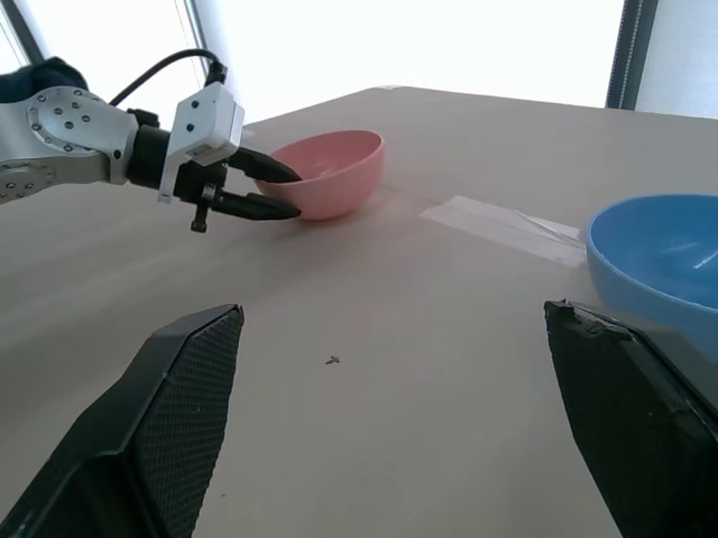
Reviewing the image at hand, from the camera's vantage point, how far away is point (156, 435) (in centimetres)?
6.2

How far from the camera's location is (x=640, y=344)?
7.1 cm

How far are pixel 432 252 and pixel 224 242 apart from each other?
0.622ft

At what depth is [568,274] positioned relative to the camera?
0.312 meters

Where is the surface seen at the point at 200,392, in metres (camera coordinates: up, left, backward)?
(-0.022, 0.026, -0.076)

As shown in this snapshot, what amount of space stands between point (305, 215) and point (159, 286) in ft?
0.453

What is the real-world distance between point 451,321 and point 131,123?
0.880 feet

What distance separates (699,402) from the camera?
0.060 metres

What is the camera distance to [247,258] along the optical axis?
38.2 centimetres

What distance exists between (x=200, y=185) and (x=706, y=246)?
347 millimetres

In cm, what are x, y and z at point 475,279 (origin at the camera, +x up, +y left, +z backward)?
(-0.8, -8.9, -32.2)

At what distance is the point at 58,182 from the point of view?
31.5 centimetres

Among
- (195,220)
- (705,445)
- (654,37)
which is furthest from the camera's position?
(654,37)

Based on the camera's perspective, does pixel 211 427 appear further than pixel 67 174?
No

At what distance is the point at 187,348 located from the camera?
74 mm

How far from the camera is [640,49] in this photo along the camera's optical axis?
0.760m

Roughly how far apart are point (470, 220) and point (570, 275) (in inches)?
4.24

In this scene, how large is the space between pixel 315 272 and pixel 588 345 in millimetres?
282

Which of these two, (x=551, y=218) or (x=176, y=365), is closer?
(x=176, y=365)

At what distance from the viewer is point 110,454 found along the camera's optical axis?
2.18 inches

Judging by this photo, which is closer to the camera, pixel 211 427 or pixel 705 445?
pixel 705 445

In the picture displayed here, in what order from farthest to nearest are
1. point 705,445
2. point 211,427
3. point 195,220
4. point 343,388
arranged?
point 195,220, point 343,388, point 211,427, point 705,445

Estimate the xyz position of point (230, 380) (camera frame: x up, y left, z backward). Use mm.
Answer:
(-24, 26, -93)
